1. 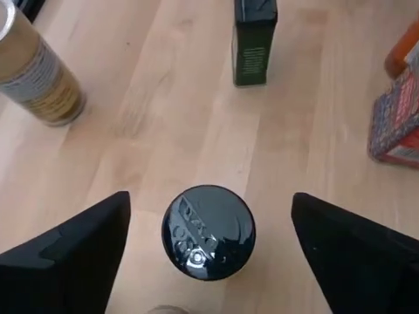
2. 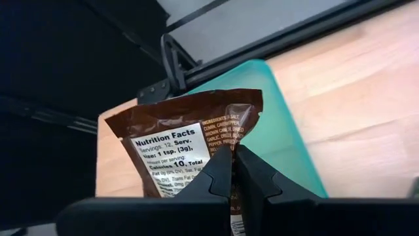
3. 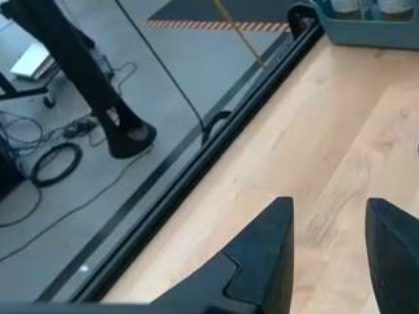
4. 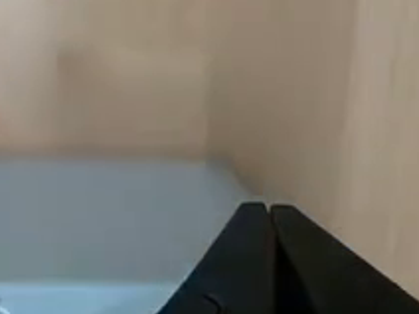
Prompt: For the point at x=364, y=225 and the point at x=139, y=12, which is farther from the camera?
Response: The farther one is the point at x=364, y=225.

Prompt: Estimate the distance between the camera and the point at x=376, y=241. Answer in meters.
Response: It's roughly 0.23 meters from the lens.

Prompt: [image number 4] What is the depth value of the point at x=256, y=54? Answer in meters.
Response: It's about 0.20 meters away.

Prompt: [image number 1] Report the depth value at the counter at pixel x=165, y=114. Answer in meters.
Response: 0.28 meters or so.

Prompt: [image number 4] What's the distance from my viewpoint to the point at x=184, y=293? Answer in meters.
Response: Depth: 0.07 meters.

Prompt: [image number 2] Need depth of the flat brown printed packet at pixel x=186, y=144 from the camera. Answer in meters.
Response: I'd say 0.12 meters.

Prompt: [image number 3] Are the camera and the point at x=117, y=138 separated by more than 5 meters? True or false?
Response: False.

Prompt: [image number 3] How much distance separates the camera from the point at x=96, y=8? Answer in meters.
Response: It's about 4.11 meters away.

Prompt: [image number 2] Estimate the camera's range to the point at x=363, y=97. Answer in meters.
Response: Roughly 0.21 meters.

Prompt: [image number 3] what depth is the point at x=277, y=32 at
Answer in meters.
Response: The point at x=277, y=32 sits about 2.51 meters away.

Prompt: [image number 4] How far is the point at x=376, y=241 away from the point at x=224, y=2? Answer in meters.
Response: Looks like 0.10 meters.

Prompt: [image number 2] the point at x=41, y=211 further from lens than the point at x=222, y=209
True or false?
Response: True.

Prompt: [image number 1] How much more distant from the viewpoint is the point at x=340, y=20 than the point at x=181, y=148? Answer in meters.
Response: The gap is 0.04 meters.

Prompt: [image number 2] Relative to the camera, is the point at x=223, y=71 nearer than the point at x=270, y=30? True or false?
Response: True.

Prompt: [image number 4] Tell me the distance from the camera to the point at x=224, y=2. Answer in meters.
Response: Roughly 0.19 meters.

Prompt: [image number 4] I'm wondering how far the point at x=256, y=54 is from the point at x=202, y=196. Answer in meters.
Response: Around 0.05 meters.

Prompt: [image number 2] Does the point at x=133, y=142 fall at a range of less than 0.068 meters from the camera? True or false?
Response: False.

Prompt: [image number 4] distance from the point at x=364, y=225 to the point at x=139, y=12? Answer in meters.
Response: Roughly 0.11 meters.

